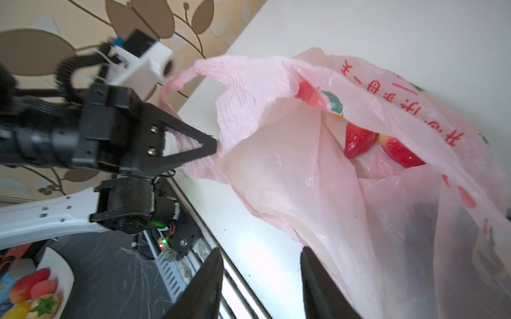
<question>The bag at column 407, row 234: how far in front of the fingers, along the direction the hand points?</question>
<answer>10.8 cm</answer>
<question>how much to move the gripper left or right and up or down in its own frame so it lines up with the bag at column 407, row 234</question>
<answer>20.0 cm to the right and 11.2 cm down</answer>
